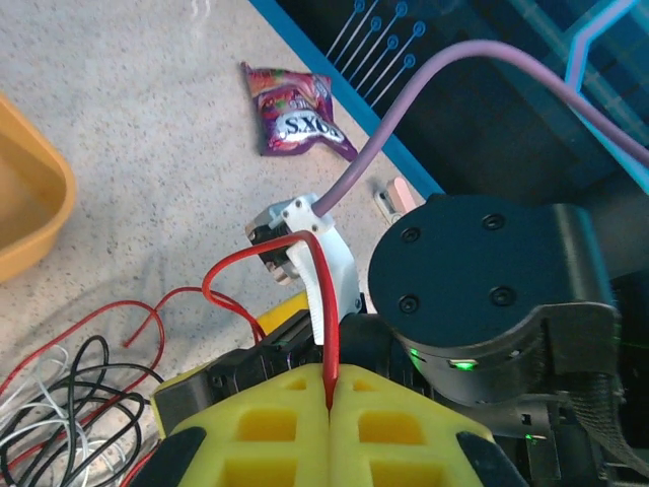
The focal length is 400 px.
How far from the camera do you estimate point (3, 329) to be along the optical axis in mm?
270

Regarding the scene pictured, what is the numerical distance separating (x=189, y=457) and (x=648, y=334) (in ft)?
0.56

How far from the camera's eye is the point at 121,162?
1.215ft

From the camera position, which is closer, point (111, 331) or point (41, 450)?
point (41, 450)

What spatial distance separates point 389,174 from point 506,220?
45.5 cm

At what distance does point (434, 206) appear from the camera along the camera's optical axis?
5.47 inches

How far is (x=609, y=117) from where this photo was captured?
46.2 centimetres

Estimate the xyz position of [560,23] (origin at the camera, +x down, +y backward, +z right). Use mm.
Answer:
(-251, -447, 270)

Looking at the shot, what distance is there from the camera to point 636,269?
1.718 ft

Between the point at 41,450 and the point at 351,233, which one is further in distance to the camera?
the point at 351,233

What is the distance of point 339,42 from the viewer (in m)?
0.62

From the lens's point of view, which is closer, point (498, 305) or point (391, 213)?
point (498, 305)

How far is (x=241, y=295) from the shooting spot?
0.37 metres

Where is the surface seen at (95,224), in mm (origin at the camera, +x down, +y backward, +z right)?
(-15, -333, -194)

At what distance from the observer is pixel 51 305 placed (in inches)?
11.44

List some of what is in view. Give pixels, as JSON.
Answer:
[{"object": "red wire", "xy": [327, 336]}]

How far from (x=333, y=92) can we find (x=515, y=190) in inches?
12.17

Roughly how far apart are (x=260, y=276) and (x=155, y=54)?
0.29 meters
